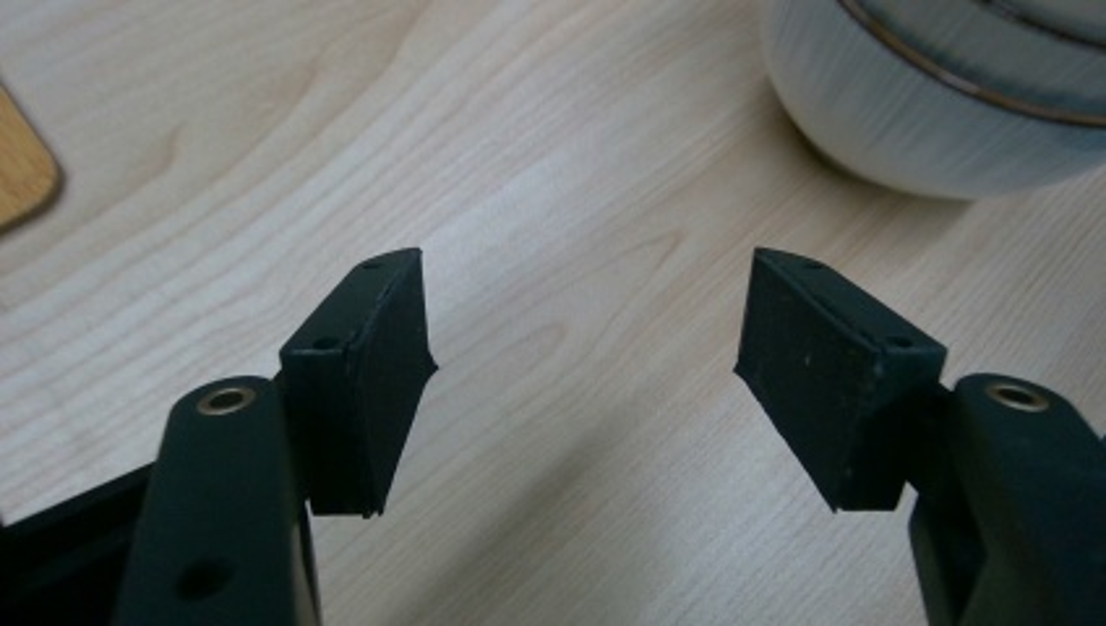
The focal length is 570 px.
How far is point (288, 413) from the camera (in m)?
0.074
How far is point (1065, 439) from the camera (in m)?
0.063
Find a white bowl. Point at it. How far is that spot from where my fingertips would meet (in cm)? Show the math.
Where the fingertips would meet: pixel (578, 288), depth ~ 10.8 cm
White bowl: pixel (942, 136), depth ~ 13.5 cm
Forward = object depth - fingertip depth = 13.5 - 10.8 = 2.7 cm
Right of the fingertips ~ 8.9 cm
Down from the fingertips ~ -3.8 cm
Straight-line distance = sqrt(forward**2 + right**2 + down**2) = sqrt(2.7**2 + 8.9**2 + (-3.8)**2) = 10.0 cm
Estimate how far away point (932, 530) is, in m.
0.068
